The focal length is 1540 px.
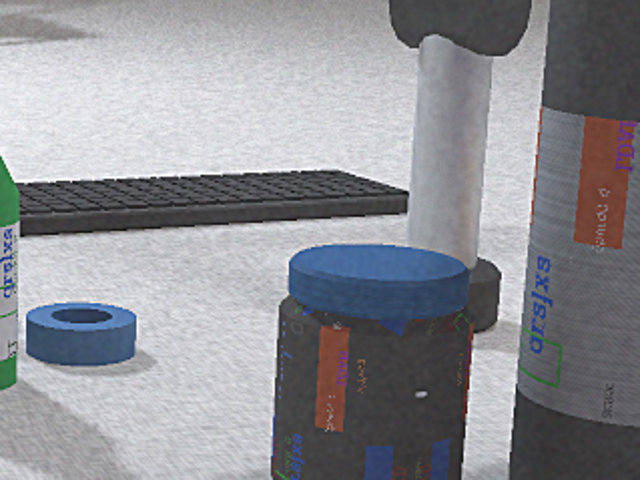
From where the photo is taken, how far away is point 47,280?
948 millimetres

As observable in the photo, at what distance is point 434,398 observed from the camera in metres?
0.582

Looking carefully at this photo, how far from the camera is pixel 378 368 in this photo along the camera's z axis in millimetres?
572

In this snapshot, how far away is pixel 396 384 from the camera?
57.4 centimetres

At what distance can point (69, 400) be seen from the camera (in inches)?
28.08

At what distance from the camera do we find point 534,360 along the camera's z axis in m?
0.618

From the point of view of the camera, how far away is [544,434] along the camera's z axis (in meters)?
0.615
